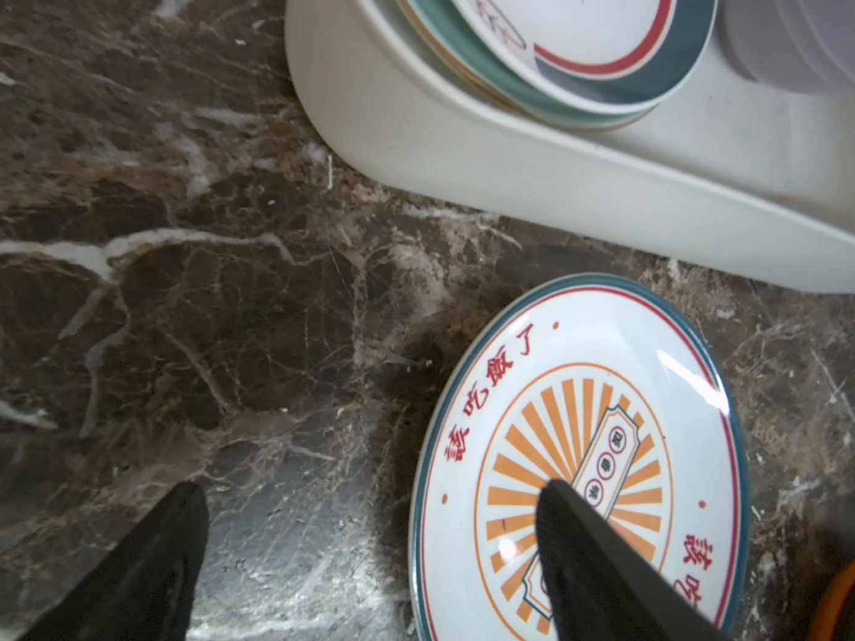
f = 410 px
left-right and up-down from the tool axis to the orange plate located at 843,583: Right by 10.2 in, down by 6.1 in.
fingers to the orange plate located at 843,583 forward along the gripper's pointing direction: 2.6 in.
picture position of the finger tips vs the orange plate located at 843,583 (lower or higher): Higher.
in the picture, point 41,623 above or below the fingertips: Below.
